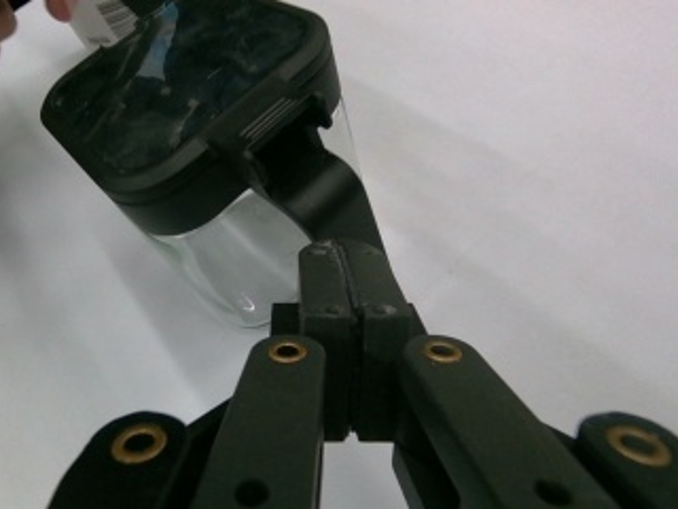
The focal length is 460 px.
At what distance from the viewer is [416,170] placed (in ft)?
0.660

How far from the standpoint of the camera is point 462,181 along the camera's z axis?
0.193 metres

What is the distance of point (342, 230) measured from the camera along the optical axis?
101 mm

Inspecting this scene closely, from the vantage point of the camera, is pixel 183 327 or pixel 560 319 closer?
pixel 560 319

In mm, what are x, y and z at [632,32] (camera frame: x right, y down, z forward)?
(131, -99, 217)

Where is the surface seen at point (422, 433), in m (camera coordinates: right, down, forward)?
(0.012, 0.027, 0.070)

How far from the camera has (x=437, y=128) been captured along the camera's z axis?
211 mm

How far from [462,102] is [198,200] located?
150 mm

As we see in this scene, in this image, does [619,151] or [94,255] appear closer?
[619,151]

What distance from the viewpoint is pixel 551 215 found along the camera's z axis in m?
0.177

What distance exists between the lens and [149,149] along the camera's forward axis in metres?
0.110

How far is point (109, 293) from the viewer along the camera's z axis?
0.201m

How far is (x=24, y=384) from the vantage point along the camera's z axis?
18.3 centimetres

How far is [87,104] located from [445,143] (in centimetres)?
14.3

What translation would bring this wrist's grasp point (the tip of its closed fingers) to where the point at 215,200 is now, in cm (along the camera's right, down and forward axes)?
(-3.1, -2.2, 0.2)

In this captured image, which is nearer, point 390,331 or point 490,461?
point 490,461

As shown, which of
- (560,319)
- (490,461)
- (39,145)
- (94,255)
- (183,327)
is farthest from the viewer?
(39,145)

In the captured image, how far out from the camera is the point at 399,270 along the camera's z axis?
0.177 metres

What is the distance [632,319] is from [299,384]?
0.130m

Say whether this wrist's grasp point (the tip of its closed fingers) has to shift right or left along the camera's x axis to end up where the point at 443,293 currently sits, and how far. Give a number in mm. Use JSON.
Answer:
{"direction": "right", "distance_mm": 38}

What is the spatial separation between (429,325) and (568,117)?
0.109m

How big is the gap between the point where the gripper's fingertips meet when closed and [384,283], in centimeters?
2.7

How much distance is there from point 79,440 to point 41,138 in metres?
0.208

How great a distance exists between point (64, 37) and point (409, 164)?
321 mm

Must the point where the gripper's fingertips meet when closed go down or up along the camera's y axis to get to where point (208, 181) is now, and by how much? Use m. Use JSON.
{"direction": "up", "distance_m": 0.027}

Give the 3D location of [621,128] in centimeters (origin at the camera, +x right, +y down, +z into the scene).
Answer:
(11.1, -5.0, 19.1)

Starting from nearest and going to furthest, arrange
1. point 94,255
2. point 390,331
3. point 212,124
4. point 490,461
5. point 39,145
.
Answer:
1. point 490,461
2. point 390,331
3. point 212,124
4. point 94,255
5. point 39,145
